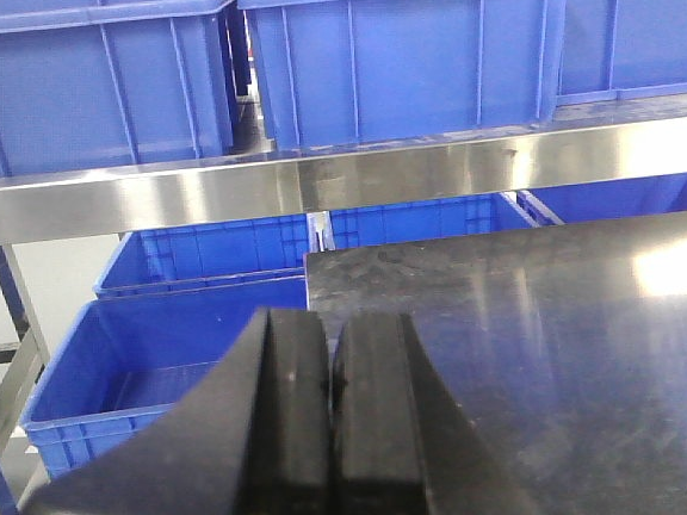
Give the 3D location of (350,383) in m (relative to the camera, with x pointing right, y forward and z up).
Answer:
(0.001, 0.094, -0.020)

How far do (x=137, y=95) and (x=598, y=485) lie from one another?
528 mm

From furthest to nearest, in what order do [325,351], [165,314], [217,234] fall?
1. [217,234]
2. [165,314]
3. [325,351]

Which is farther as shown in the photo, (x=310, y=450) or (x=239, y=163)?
(x=239, y=163)

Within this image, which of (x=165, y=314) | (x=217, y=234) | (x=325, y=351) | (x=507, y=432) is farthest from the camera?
(x=217, y=234)

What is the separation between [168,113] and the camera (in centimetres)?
61.0

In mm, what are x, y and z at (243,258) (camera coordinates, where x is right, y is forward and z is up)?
(-256, 1501, -2)

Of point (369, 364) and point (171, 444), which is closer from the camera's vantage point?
point (171, 444)

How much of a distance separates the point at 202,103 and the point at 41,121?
168mm

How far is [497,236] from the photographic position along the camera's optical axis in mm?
626

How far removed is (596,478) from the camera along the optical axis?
349 millimetres

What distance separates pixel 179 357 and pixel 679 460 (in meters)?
0.993

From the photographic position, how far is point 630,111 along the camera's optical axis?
666 mm

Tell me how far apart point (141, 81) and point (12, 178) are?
0.570 ft

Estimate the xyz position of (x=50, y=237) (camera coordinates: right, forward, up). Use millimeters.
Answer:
(-303, 598, 20)

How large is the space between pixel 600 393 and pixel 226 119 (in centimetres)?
44.7

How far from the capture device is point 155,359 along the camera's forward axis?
1186 mm

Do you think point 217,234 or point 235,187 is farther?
point 217,234

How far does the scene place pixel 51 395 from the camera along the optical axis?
909 millimetres

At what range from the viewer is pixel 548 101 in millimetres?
655

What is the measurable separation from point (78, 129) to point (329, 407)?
0.603 metres

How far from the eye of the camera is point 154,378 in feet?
3.856

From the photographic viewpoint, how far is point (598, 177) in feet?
2.042
